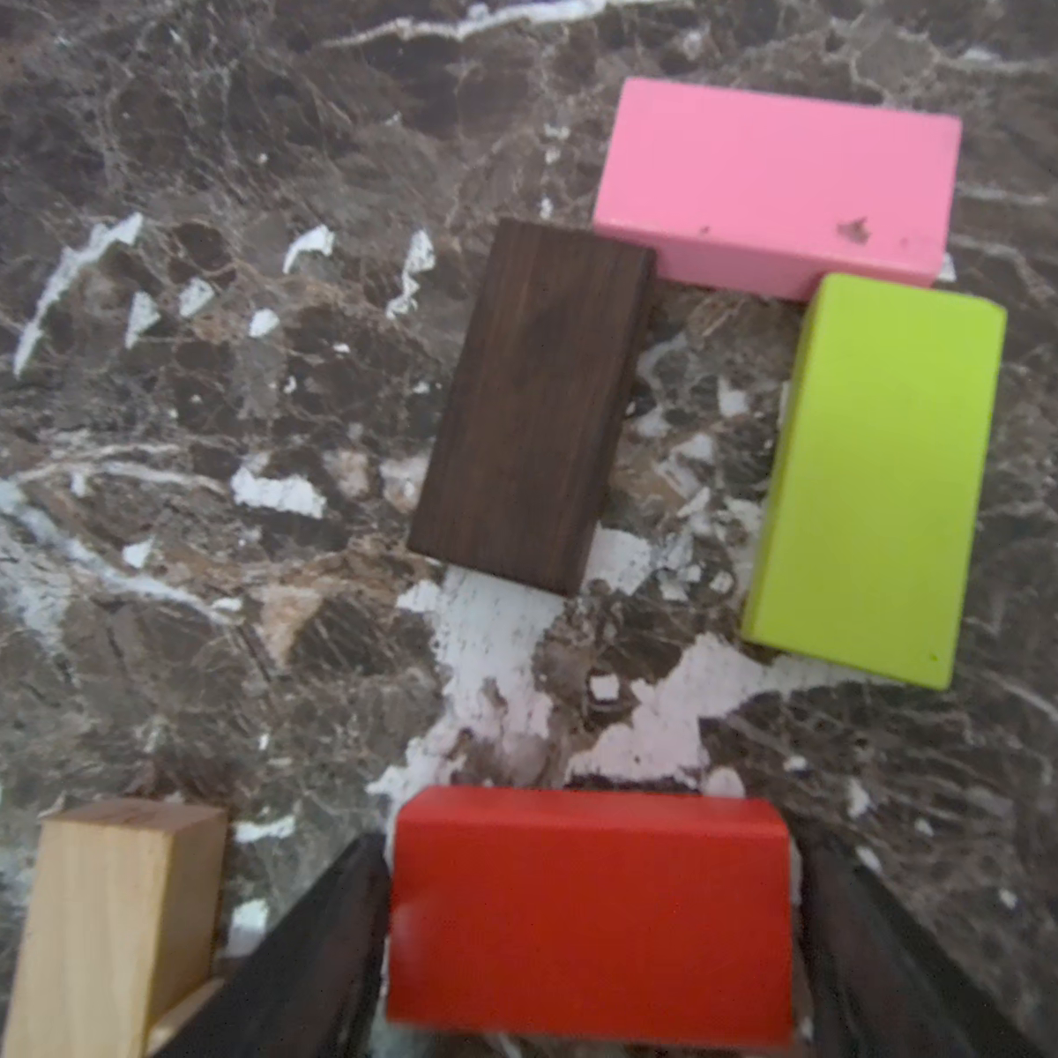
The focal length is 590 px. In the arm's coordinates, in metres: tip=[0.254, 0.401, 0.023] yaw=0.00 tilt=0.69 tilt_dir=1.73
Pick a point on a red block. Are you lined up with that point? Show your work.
Red block: pixel (590, 915)
Going straight down, the gripper lands at: (594, 868)
Error right in the image ~ 0.001 m
Error up in the image ~ -0.004 m
Image right, in the arm's axes = (cos(yaw), sin(yaw)) = (cos(0.00), sin(0.00)) = (1.000, 0.000)
Image up, in the arm's axes = (-sin(yaw), cos(yaw)) = (0.000, 1.000)
Move = error right * image right + error up * image up = 0.001 * (1.000, 0.000) + (-0.004) * (0.000, 1.000) = (0.001, -0.004) m
Goal = tip + move = (0.254, 0.401) + (0.001, -0.004) = (0.255, 0.397) m
Length of the move = sqrt(0.001**2 + (-0.004)**2) = 0.004 m
Lined up (within 0.02 m)? 0.004 < 0.02, so yes
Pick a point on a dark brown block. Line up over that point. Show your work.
Dark brown block: pixel (530, 408)
Going straight down, the gripper lands at: (594, 868)
Error right in the image ~ -0.010 m
Error up in the image ~ 0.070 m
Image right, in the arm's axes = (cos(yaw), sin(yaw)) = (cos(0.00), sin(0.00)) = (1.000, 0.000)
Image up, in the arm's axes = (-sin(yaw), cos(yaw)) = (0.000, 1.000)
Move = error right * image right + error up * image up = -0.010 * (1.000, 0.000) + 0.070 * (0.000, 1.000) = (-0.010, 0.070) m
Goal = tip + move = (0.254, 0.401) + (-0.010, 0.070) = (0.244, 0.471) m
Length of the move = sqrt((-0.010)**2 + 0.070**2) = 0.071 m
Lined up before moving (within 0.02 m)? 0.071 >= 0.02, so no
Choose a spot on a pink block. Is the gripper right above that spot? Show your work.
Pink block: pixel (772, 183)
Going straight down, the gripper lands at: (594, 868)
Error right in the image ~ 0.033 m
Error up in the image ~ 0.107 m
Image right, in the arm's axes = (cos(yaw), sin(yaw)) = (cos(0.00), sin(0.00)) = (1.000, 0.000)
Image up, in the arm's axes = (-sin(yaw), cos(yaw)) = (0.000, 1.000)
Move = error right * image right + error up * image up = 0.033 * (1.000, 0.000) + 0.107 * (0.000, 1.000) = (0.033, 0.107) m
Goal = tip + move = (0.254, 0.401) + (0.033, 0.107) = (0.287, 0.508) m
Length of the move = sqrt(0.033**2 + 0.107**2) = 0.112 m
Lined up (within 0.02 m)? 0.112 >= 0.02, so no
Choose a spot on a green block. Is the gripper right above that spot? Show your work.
Green block: pixel (878, 477)
Going straight down, the gripper lands at: (594, 868)
Error right in the image ~ 0.047 m
Error up in the image ~ 0.058 m
Image right, in the arm's axes = (cos(yaw), sin(yaw)) = (cos(0.00), sin(0.00)) = (1.000, 0.000)
Image up, in the arm's axes = (-sin(yaw), cos(yaw)) = (0.000, 1.000)
Move = error right * image right + error up * image up = 0.047 * (1.000, 0.000) + 0.058 * (0.000, 1.000) = (0.047, 0.058) m
Goal = tip + move = (0.254, 0.401) + (0.047, 0.058) = (0.301, 0.459) m
Length of the move = sqrt(0.047**2 + 0.058**2) = 0.075 m
Lined up (within 0.02 m)? 0.075 >= 0.02, so no
